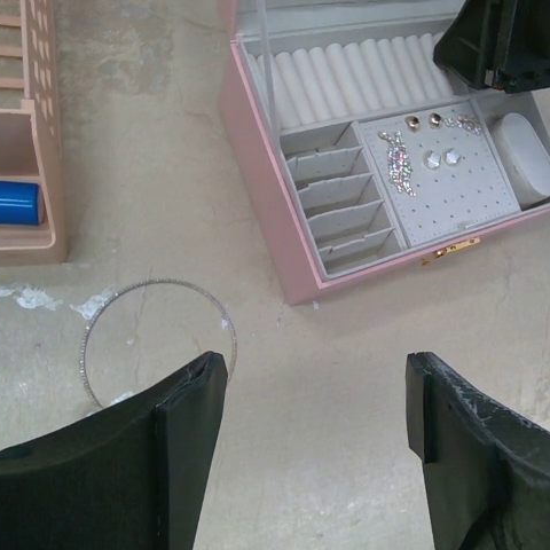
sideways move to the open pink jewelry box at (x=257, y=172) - left 0.055 m
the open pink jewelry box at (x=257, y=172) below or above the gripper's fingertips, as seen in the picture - above
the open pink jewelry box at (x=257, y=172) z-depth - 0.343 m
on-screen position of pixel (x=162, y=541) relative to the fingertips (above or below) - below
